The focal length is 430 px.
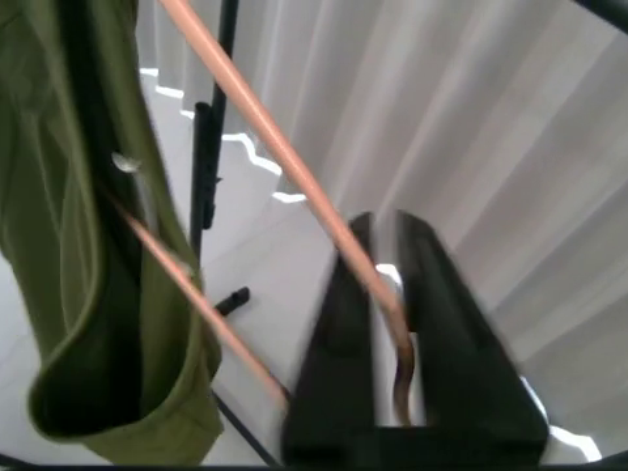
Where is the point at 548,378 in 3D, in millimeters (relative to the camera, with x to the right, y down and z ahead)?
(711, 434, 1227)

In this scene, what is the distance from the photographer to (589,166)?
2.883ft

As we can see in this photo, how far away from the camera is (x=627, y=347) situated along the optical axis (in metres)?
1.01

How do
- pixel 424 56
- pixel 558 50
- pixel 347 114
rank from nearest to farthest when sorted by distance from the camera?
pixel 558 50 < pixel 424 56 < pixel 347 114

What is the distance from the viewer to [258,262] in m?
1.40

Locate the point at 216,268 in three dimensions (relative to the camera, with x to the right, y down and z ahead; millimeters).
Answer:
(-299, 103, 1355)

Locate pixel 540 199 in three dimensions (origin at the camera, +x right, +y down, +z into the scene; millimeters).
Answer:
(556, -89, 996)

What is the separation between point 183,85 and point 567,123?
4.664ft

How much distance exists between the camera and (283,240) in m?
1.49

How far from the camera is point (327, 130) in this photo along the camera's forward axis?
4.541 ft

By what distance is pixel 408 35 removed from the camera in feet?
3.36

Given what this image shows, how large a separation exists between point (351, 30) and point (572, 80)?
574mm

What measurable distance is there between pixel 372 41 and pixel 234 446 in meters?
1.08

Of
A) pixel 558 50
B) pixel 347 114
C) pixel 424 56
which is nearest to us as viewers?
pixel 558 50

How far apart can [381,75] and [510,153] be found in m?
0.40

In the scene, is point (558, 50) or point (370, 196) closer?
point (558, 50)

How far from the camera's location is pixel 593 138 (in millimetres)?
846

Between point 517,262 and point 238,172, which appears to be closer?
point 517,262

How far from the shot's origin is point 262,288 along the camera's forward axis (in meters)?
1.34

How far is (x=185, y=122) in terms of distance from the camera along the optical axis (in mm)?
1726

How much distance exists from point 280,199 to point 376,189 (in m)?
0.40

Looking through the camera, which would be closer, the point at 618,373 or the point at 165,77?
the point at 618,373

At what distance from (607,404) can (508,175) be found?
2.380 feet
